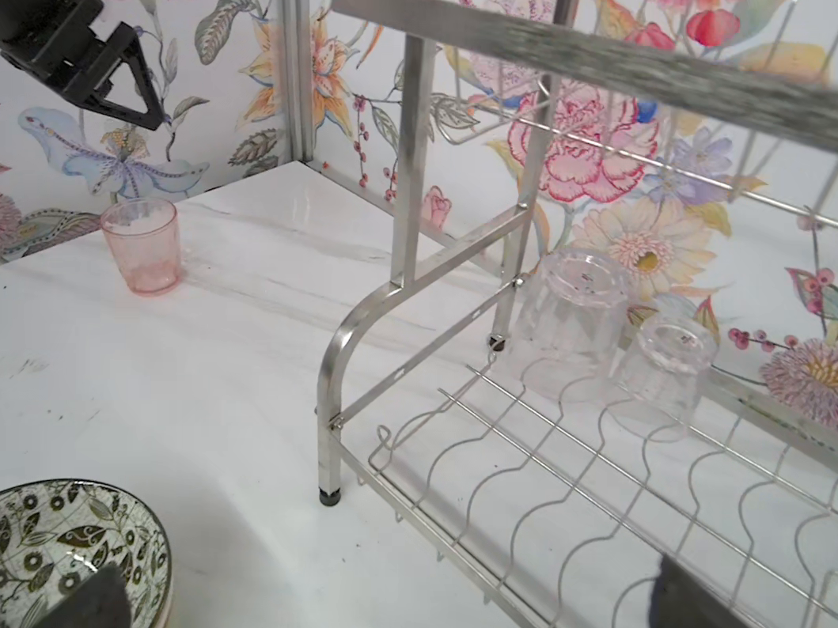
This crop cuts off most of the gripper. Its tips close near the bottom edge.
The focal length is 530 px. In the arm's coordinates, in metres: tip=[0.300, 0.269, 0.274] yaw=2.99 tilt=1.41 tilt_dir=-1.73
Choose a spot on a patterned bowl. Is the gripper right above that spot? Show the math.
Patterned bowl: at (22, 584)
Going straight down, the gripper lands: below the picture
Offset right in the picture ≈ -0.182 m
Offset up in the picture ≈ 0.102 m
Picture right, in the arm's axes = (cos(yaw), sin(yaw)) = (cos(2.99), sin(2.99)) = (-0.989, 0.151)
Picture up, in the arm's axes = (-sin(yaw), cos(yaw)) = (-0.151, -0.989)
Move = offset right · picture right + offset up · picture up = -0.182 · (-0.989, 0.151) + 0.102 · (-0.151, -0.989) = (0.165, -0.128) m
New position = tip + move = (0.300, 0.269) + (0.165, -0.128) = (0.465, 0.141) m
Length of the move = √(0.165² + (-0.128)²) = 0.209 m
Lined up (within 0.02 m)? 0.209 ≥ 0.02, so no
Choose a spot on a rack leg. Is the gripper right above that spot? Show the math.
Rack leg: at (327, 493)
Going straight down, the gripper lands: below the picture
Offset right in the picture ≈ -0.024 m
Offset up in the picture ≈ 0.189 m
Picture right, in the arm's axes = (cos(yaw), sin(yaw)) = (cos(2.99), sin(2.99)) = (-0.989, 0.151)
Picture up, in the arm's axes = (-sin(yaw), cos(yaw)) = (-0.151, -0.989)
Move = offset right · picture right + offset up · picture up = -0.024 · (-0.989, 0.151) + 0.189 · (-0.151, -0.989) = (-0.005, -0.191) m
New position = tip + move = (0.300, 0.269) + (-0.005, -0.191) = (0.295, 0.078) m
Length of the move = √((-0.005)² + (-0.191)²) = 0.191 m
Lined up (within 0.02 m)? 0.191 ≥ 0.02, so no
